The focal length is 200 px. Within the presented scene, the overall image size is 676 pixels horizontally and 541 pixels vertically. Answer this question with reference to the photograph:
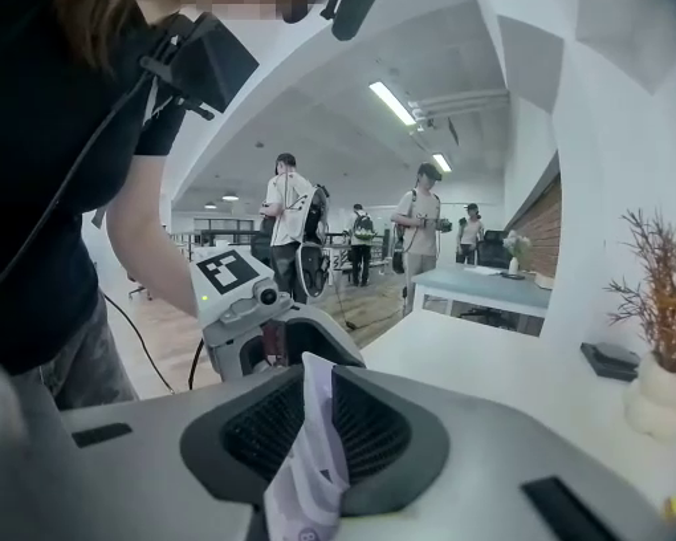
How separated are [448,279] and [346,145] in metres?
4.19

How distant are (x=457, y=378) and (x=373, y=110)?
12.648 ft

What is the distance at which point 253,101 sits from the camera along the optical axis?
55.12 inches

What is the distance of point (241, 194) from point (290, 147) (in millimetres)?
1916

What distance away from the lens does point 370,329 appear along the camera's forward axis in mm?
2245

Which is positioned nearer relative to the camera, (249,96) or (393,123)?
(249,96)

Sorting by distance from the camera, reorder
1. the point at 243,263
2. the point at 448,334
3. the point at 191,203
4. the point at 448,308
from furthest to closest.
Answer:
the point at 191,203, the point at 448,308, the point at 448,334, the point at 243,263

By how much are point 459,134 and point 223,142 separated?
3846mm

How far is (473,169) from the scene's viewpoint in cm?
397.5

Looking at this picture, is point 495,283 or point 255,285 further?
point 495,283

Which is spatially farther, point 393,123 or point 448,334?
point 393,123

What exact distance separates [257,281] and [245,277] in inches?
0.55

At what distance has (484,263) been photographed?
2475 mm

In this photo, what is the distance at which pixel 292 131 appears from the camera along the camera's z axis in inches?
139.17

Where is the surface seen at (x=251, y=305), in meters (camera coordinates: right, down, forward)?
(-0.090, 0.037, 0.195)

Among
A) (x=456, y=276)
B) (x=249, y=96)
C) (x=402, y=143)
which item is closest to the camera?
(x=456, y=276)

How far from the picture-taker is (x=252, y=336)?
180 millimetres

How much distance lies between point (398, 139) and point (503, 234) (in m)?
2.83

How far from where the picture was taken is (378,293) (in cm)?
351.8

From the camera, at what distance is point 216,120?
1.77 m

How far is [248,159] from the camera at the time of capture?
14.198 feet

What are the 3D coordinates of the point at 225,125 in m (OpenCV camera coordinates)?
(-1.186, -1.604, 1.728)

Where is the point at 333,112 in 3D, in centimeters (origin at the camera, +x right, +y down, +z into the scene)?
(-2.9, -271.1, 295.1)
